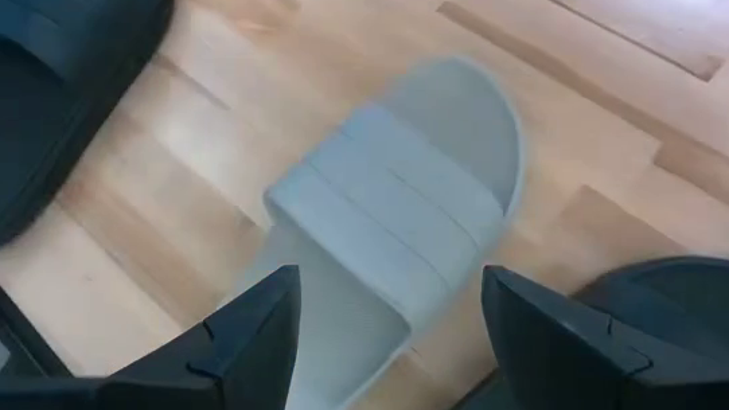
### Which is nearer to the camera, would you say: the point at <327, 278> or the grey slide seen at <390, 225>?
It looks like the grey slide seen at <390, 225> is nearer.

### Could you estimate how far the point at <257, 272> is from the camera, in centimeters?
It's 25.9 cm away.

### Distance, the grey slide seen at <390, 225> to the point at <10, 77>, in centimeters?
Roughly 28.6 cm in a straight line.

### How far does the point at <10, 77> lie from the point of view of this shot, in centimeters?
Maybe 29.2 cm.

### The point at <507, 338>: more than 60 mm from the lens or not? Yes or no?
yes

